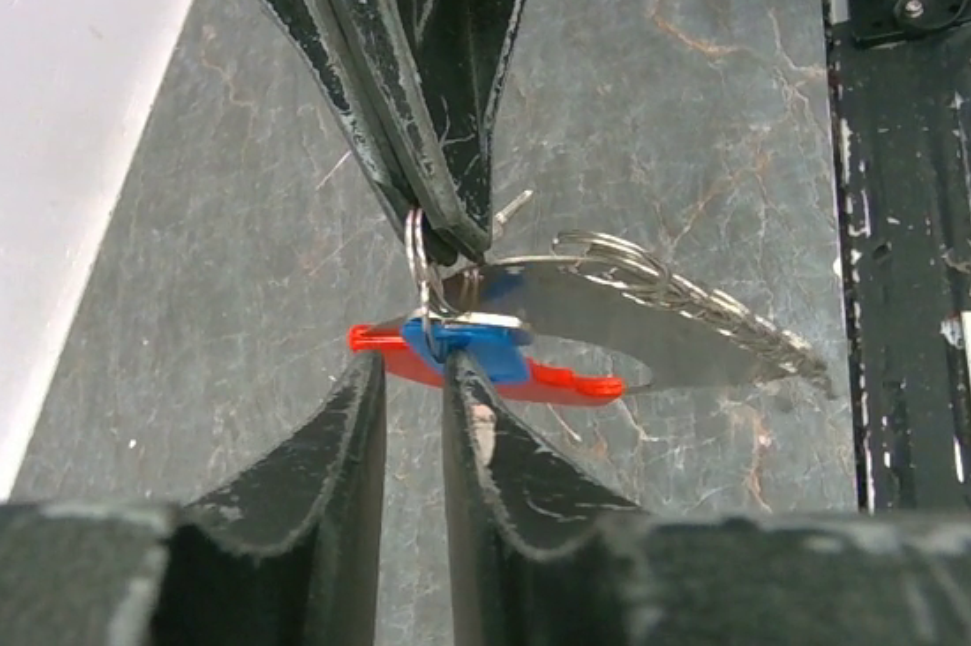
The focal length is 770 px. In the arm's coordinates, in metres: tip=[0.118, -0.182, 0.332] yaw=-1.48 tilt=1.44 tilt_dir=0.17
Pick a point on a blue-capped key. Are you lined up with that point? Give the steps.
Blue-capped key: pixel (484, 353)
Going straight down, the gripper lands at: (411, 365)
Error right in the image ≈ 0.013 m
Error up in the image ≈ 0.002 m
Image right, in the arm's axes = (cos(yaw), sin(yaw)) = (cos(-1.48), sin(-1.48)) = (0.091, -0.996)
Image up, in the arm's axes = (-sin(yaw), cos(yaw)) = (0.996, 0.091)
Move = error right × image right + error up × image up = 0.013 × (0.091, -0.996) + 0.002 × (0.996, 0.091) = (0.003, -0.013) m
Target = tip + move = (0.118, -0.182) + (0.003, -0.013) = (0.121, -0.195) m
Distance to move = √(0.003² + (-0.013)²) = 0.013 m
Lined up (within 0.02 m)? 0.013 < 0.02, so yes
